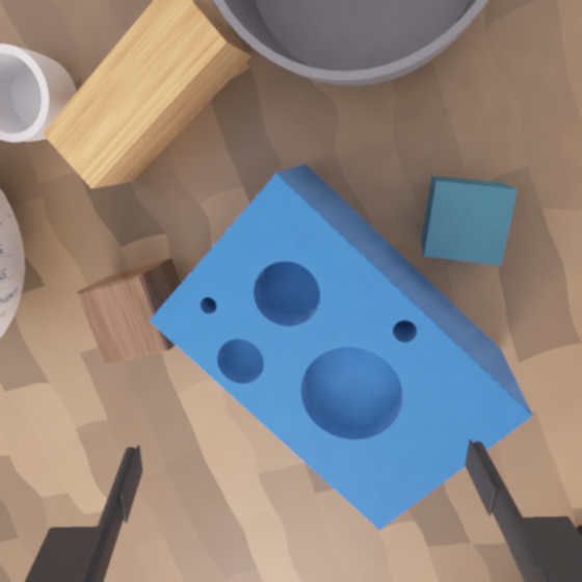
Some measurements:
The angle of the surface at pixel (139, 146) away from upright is 0 degrees.
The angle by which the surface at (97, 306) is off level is 0 degrees.
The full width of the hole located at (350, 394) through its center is 2in.
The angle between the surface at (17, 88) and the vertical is 88 degrees.
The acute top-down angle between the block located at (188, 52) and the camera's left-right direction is 42 degrees.
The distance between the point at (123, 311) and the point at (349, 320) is 5in.
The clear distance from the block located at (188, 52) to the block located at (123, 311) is 2in.
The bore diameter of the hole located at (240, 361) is 1in.
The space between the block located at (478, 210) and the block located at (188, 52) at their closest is 5in.
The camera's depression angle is 71 degrees.
